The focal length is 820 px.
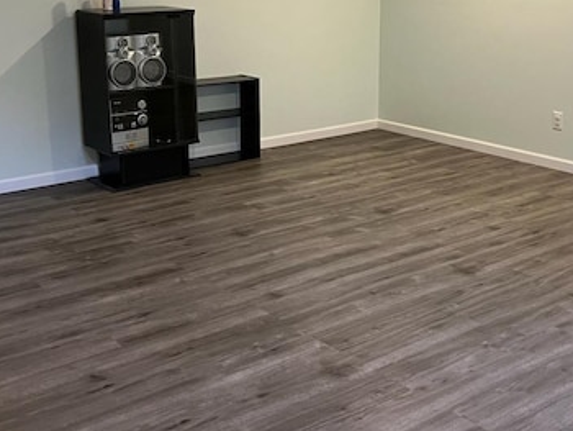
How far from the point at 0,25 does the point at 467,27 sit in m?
3.28

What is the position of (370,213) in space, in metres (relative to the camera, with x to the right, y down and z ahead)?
(0.49, -0.01, 4.75)

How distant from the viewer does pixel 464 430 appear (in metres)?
2.62

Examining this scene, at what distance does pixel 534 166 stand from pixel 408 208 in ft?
4.76

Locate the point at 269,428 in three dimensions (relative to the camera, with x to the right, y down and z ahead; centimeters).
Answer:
(-5, 67, 267)

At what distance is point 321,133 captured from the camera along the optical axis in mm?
6707

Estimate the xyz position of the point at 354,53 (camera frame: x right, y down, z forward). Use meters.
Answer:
(0.56, -1.34, 6.73)

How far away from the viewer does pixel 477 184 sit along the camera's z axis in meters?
5.35

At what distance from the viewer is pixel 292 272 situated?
3.89 m

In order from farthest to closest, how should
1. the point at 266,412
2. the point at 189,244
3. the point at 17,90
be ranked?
the point at 17,90
the point at 189,244
the point at 266,412

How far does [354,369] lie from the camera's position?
301cm

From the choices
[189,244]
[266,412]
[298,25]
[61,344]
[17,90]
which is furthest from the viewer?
[298,25]

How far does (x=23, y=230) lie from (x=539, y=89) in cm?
353

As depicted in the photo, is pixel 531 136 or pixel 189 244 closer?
pixel 189 244

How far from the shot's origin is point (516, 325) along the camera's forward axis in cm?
333

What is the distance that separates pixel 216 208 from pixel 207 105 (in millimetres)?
1324

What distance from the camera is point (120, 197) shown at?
515 cm

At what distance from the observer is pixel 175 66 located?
17.5 feet

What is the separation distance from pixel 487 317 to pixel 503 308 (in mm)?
119

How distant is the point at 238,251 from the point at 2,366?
138cm

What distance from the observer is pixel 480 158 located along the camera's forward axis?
604cm

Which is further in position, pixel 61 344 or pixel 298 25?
pixel 298 25

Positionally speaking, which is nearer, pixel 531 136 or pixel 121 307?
pixel 121 307
